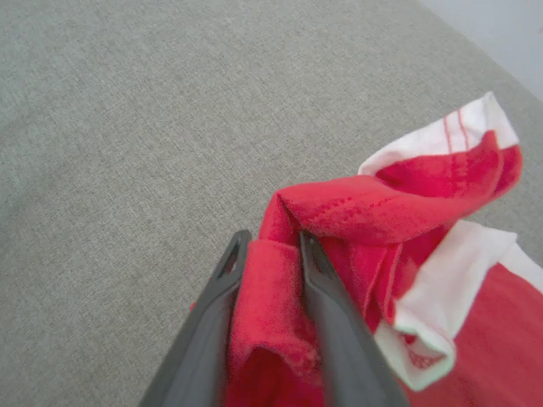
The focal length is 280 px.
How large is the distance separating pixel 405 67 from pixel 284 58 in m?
0.09

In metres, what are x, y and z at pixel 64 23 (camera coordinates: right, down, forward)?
(-0.165, -0.144, 0.229)

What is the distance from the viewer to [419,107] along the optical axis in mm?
189

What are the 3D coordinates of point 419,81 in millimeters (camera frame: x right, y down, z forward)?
(106, -88, 204)

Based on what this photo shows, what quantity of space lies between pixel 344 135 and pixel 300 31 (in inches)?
4.16

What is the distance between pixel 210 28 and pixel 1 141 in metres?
0.16

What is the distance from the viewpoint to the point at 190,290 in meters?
0.13

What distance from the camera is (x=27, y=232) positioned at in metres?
0.16

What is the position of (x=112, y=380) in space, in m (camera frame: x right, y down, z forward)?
(-0.072, 0.079, 0.119)

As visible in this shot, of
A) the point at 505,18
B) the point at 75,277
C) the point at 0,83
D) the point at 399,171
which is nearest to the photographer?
the point at 399,171

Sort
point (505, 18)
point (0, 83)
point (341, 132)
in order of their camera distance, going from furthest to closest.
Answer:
point (505, 18) > point (0, 83) > point (341, 132)

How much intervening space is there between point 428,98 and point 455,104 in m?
0.02

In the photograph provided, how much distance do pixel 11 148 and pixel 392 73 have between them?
0.26m

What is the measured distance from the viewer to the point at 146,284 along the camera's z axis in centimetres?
13.6

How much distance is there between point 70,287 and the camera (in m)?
0.14

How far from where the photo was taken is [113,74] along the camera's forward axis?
0.643 feet

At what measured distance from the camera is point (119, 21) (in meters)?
0.23

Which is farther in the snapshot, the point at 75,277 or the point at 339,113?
the point at 339,113

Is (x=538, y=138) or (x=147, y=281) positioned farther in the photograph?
(x=538, y=138)

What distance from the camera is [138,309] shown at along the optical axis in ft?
0.43

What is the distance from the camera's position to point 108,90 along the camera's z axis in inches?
7.46

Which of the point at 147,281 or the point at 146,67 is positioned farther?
the point at 146,67

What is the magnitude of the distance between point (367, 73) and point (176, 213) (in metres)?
0.16
